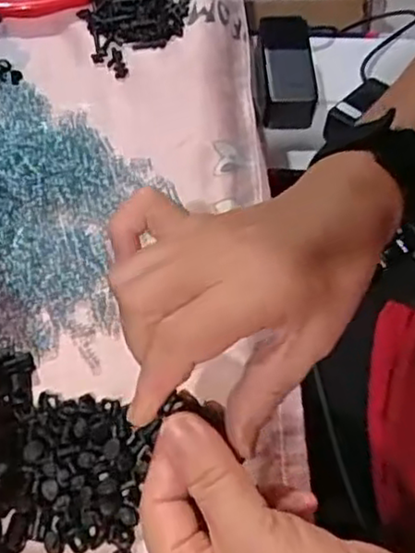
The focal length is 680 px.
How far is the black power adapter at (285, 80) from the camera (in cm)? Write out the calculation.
Endpoints: (282, 16), (288, 130)
True size ≈ 12.9 cm
Apparent size = √((288 − 282)² + (130 − 16)²) = 114 px
Distance from the camera = focal length × true size / apparent size = 680 × 12.9 / 114 = 76.9 cm
